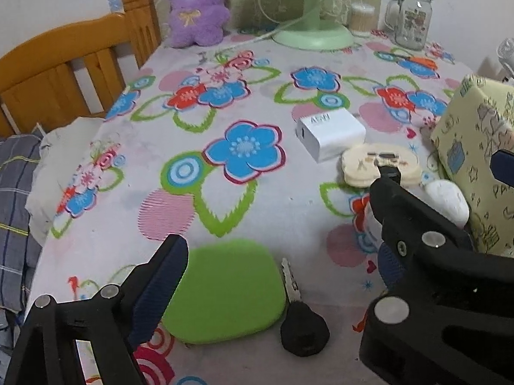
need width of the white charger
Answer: 64 mm
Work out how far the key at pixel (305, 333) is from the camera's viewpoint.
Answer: 144 mm
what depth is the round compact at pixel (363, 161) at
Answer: 230 mm
